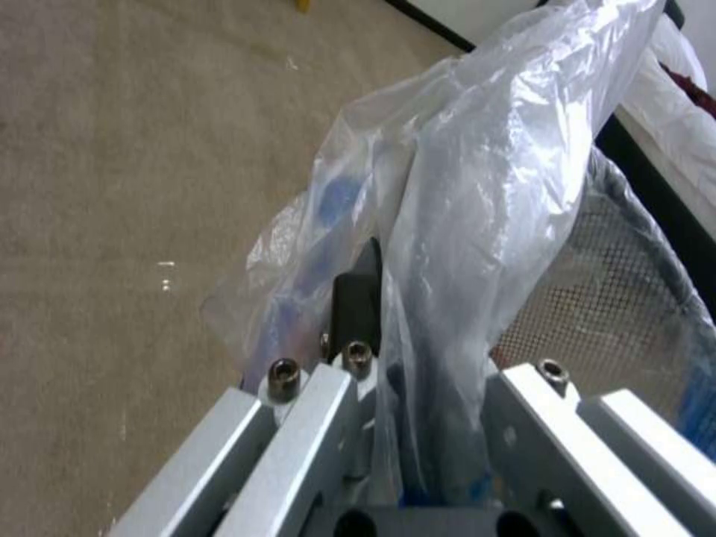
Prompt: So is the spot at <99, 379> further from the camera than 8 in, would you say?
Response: yes

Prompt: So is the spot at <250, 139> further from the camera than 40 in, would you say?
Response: no

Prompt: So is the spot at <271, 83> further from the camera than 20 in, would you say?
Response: yes

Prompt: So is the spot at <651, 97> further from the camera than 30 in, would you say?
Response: yes

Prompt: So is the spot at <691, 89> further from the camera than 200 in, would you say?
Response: no

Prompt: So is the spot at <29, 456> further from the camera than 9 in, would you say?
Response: yes

